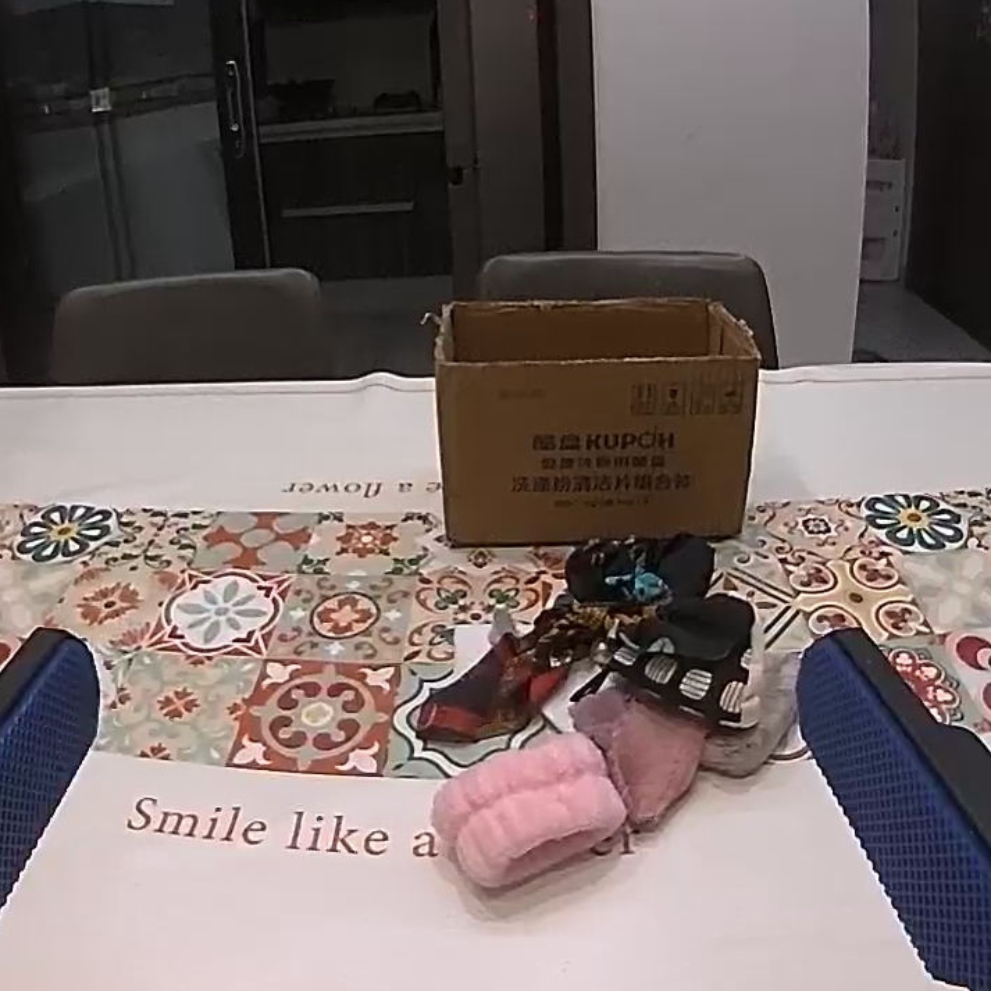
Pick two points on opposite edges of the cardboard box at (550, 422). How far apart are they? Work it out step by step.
True span ≈ 22.9 cm
Edges: (439, 424), (755, 419)
Span in the image = sqrt((755 - 439)^2 + (424 - 419)^2) = 316 px
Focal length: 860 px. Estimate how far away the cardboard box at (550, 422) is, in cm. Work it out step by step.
Depth = focal length * true span / span in the image = 860 * 22.9 / 316 = 62.3 cm
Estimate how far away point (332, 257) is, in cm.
377.6
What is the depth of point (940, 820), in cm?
7.2
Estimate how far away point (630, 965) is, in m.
0.318
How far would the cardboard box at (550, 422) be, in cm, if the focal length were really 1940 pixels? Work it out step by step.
Depth = focal length * true span / span in the image = 1940 * 22.9 / 316 = 140.6 cm
